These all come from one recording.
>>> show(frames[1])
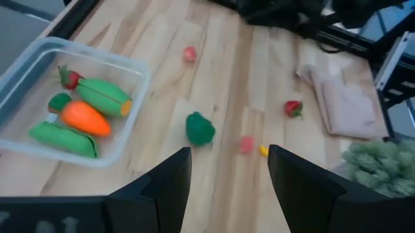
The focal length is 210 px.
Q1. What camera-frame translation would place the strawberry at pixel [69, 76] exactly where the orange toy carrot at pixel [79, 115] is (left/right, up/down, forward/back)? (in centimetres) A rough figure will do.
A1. 4 to the right, then 6 down, then 3 back

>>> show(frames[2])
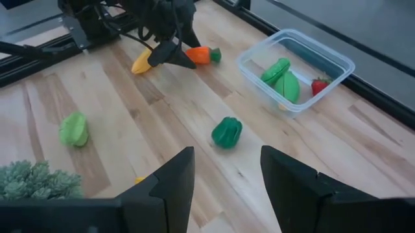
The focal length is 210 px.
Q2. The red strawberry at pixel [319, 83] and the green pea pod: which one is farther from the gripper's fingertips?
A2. red strawberry

